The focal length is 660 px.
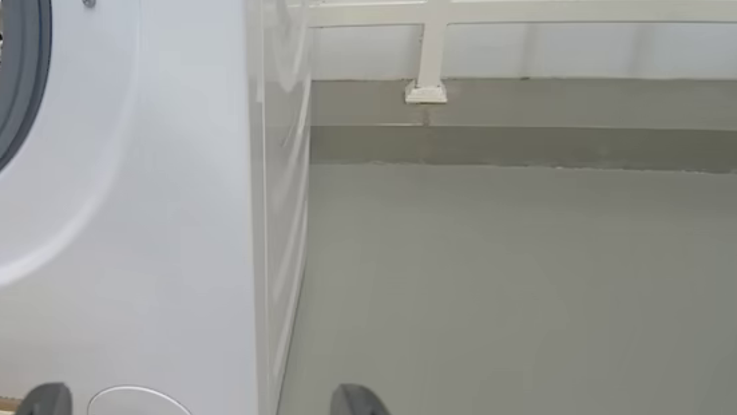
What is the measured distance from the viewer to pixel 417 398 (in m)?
0.759

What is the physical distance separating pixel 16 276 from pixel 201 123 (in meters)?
0.209

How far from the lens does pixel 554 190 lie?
123.9 centimetres

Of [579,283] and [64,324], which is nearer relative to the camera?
[64,324]

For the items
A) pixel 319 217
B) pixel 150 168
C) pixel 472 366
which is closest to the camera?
pixel 150 168

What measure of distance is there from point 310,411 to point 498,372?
0.744 ft

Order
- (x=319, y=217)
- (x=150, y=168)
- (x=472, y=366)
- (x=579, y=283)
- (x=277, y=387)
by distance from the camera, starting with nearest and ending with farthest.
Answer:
(x=150, y=168) → (x=277, y=387) → (x=472, y=366) → (x=579, y=283) → (x=319, y=217)

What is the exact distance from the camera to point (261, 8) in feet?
1.423

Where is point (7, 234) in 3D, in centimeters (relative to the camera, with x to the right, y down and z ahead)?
(-28.7, 1.4, 49.0)

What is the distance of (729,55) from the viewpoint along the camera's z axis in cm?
151.6

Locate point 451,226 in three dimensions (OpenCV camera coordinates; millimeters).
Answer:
(122, 34, 1115)

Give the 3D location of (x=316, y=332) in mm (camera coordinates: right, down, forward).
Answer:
(-63, 157, 852)

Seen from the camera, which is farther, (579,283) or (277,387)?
(579,283)

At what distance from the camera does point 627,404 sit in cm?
77.5

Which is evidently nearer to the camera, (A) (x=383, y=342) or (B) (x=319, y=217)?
(A) (x=383, y=342)

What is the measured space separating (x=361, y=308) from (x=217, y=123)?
51.8 cm

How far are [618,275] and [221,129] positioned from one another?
727 mm

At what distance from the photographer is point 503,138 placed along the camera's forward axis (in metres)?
1.296

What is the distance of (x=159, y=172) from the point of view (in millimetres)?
447

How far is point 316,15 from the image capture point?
52.95 inches

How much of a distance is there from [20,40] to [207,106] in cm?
13.4

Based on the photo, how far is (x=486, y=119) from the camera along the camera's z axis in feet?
4.318

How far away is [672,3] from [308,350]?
35.91 inches
